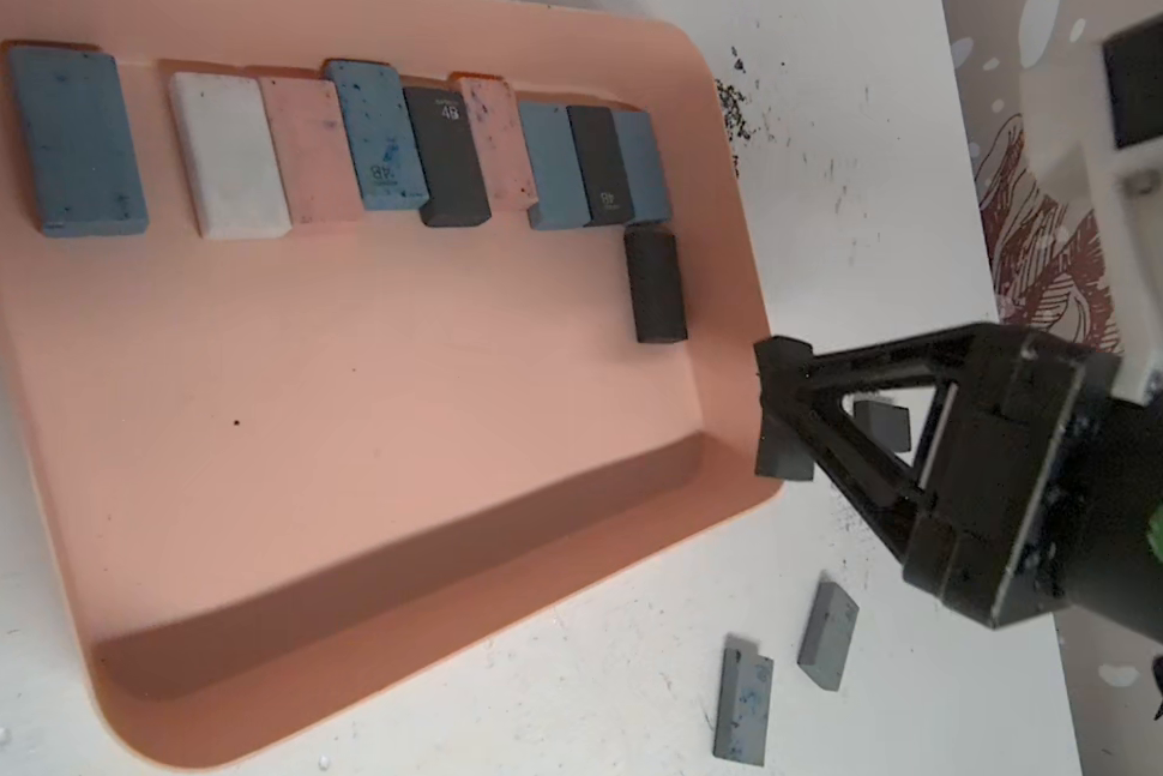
[request] To get the black eraser at (652, 256) sliding away from the blue-stained grey eraser at (68, 80), which side of it do I hit, right or left, camera view?
[reply] left
[request] If this image were mirrored left-to-right, would the black eraser at (652, 256) then be to the right or left of the blue-stained grey eraser at (68, 80)?
[reply] left
[request] Suppose a leash fixed at the camera lets a toy go as far as the black eraser at (652, 256) at most. Could the toy get to the blue-stained grey eraser at (68, 80)?
[reply] yes
[request] If you crop this photo a little at a time from the top edge, which of the blue eraser at (372, 101) or the black eraser at (652, 256) gets cut off first?
[reply] the blue eraser
